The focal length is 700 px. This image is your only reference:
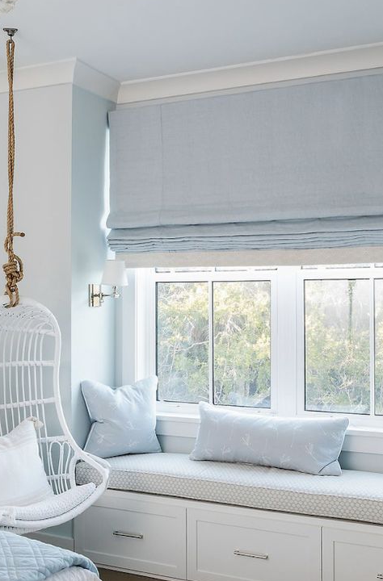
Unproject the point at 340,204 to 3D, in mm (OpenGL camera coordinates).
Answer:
(765, 441, -3605)

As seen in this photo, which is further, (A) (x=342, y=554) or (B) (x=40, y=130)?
(B) (x=40, y=130)

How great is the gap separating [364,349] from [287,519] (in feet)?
3.33

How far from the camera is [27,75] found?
397 cm

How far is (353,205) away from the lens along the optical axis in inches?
141

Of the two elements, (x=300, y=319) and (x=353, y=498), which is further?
(x=300, y=319)

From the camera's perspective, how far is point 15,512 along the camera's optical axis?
304 centimetres

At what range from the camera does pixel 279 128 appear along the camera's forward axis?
3.77 meters

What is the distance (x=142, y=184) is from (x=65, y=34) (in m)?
1.00

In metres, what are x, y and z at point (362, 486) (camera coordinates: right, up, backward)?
(0.80, -0.92, -3.29)

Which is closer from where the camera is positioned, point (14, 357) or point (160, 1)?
point (160, 1)

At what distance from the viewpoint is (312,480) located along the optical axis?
340 cm

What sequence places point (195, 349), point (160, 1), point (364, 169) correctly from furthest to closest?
point (195, 349) > point (364, 169) > point (160, 1)

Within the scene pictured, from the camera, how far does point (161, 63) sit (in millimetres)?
3809

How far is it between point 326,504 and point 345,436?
53cm

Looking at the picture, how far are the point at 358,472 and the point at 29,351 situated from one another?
183cm

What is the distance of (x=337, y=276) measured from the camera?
385 centimetres

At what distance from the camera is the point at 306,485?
3328 mm

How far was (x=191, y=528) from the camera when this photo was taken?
3529mm

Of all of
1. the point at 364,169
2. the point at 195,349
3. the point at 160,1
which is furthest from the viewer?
the point at 195,349

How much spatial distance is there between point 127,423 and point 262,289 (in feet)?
3.55

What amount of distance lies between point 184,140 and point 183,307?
998 mm

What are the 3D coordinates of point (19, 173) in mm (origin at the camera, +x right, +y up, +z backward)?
(-981, 672, -4045)
